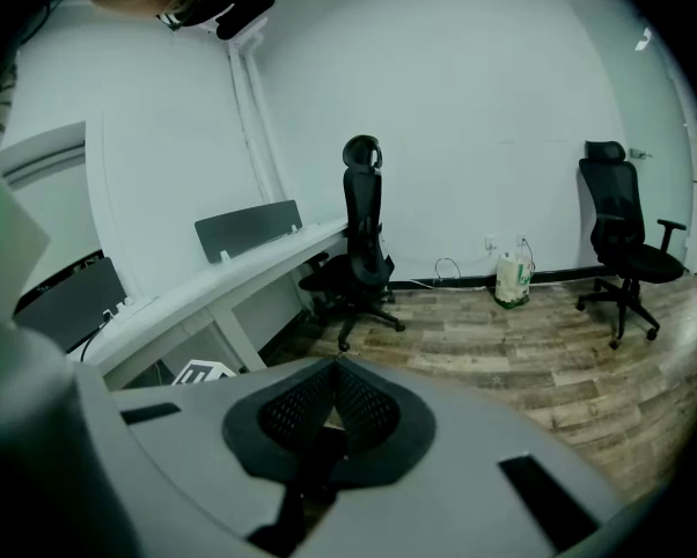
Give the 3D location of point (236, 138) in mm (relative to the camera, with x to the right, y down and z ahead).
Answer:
(-816, -1045, 926)

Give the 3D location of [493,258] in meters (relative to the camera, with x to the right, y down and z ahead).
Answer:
(1.124, -0.146, 1.144)

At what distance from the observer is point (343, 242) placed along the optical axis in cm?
145.6

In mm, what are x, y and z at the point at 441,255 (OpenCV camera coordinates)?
(741, -184, 1301)

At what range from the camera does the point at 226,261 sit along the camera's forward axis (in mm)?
812

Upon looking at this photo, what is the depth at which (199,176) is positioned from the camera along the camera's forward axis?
74.2cm

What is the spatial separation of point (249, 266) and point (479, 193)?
142.0cm

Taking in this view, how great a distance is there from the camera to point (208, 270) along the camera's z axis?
2.286 feet

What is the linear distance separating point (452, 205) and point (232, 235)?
1453mm

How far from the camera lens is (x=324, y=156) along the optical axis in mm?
1209

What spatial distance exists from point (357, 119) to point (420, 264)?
123.4 cm

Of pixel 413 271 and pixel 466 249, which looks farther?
pixel 413 271

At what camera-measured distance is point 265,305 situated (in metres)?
1.198

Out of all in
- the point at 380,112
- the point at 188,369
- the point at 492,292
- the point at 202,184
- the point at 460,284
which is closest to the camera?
the point at 188,369

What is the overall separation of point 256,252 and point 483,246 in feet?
4.910

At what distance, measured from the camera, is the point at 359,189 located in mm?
767

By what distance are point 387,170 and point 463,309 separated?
1134mm

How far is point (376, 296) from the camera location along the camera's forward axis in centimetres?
145.7

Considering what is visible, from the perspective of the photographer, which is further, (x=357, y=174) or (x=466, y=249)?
(x=466, y=249)

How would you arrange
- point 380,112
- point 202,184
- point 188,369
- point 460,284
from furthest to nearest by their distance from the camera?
1. point 460,284
2. point 380,112
3. point 202,184
4. point 188,369

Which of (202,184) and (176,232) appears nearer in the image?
(176,232)

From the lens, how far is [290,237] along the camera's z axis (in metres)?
0.910

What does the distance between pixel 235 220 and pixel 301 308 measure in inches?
36.42
